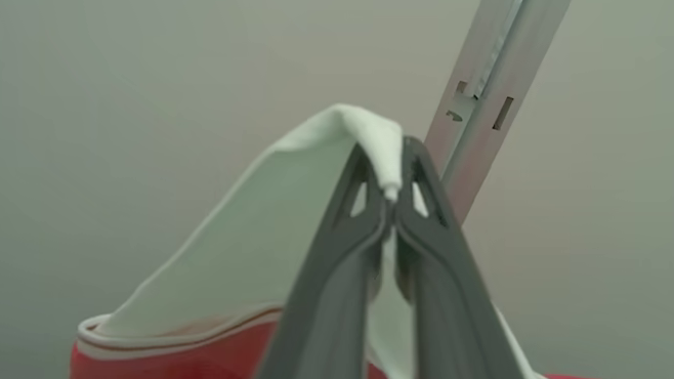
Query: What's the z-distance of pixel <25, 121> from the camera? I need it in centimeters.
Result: 41.8cm.
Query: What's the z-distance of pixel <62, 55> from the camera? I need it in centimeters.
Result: 39.4cm.
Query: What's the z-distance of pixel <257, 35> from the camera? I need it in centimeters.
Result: 39.9cm.
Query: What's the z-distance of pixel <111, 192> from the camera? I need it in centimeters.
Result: 45.6cm.
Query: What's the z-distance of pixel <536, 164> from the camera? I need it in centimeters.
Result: 48.7cm.
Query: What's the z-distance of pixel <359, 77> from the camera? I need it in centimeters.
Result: 42.5cm.
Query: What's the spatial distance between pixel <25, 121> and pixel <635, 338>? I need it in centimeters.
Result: 71.3cm.
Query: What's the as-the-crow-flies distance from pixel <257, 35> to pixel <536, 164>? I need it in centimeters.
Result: 29.7cm.
